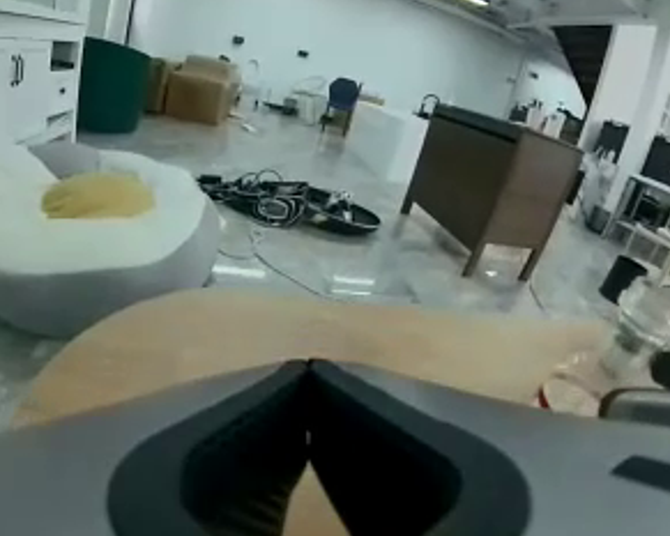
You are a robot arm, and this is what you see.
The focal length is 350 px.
* **pixel x=136, y=325 or pixel x=466, y=254 farther away:** pixel x=466, y=254
* **closer to viewer pixel x=279, y=148 vs pixel x=574, y=171:** pixel x=574, y=171
* **far object pixel x=530, y=293 vs pixel x=549, y=148:** pixel x=530, y=293
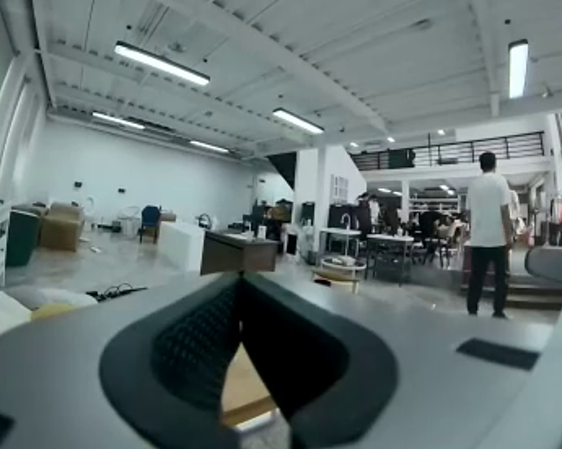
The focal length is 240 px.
* **pixel x=269, y=12 or pixel x=360, y=129 farther away:** pixel x=360, y=129
* **closer to viewer pixel x=188, y=119 vs pixel x=359, y=114:** pixel x=359, y=114
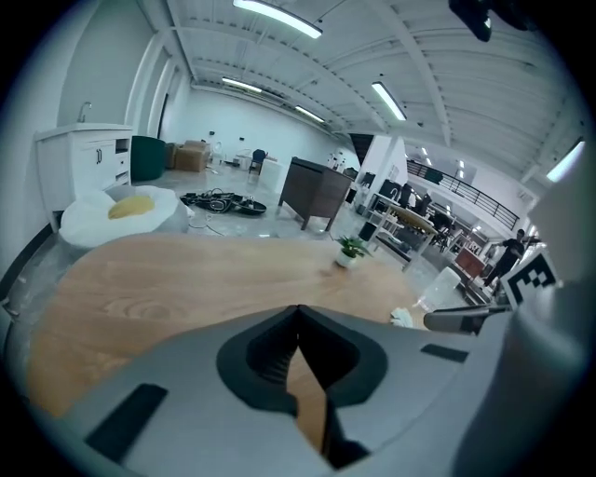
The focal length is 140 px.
* **pixel x=245, y=134 or pixel x=223, y=190 farther away:** pixel x=245, y=134
* **closer to viewer pixel x=370, y=236 vs pixel x=235, y=215:** pixel x=235, y=215
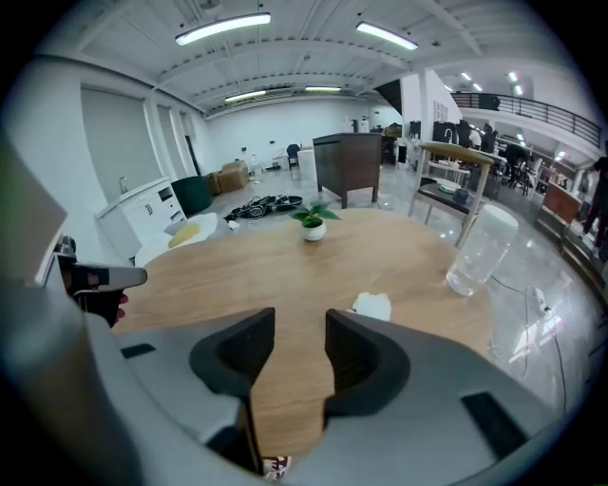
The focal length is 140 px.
* **pixel x=277, y=192 or pixel x=332, y=108 farther away:** pixel x=332, y=108
* **closer to viewer pixel x=194, y=133 vs pixel x=281, y=116:** pixel x=194, y=133
